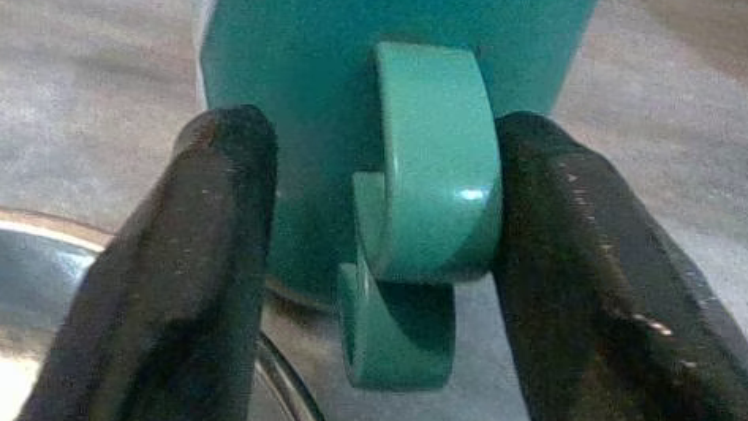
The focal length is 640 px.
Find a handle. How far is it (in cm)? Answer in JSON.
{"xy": [427, 212], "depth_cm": 7.7}
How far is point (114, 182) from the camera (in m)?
0.180
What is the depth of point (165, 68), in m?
0.233
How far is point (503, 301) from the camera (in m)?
0.084
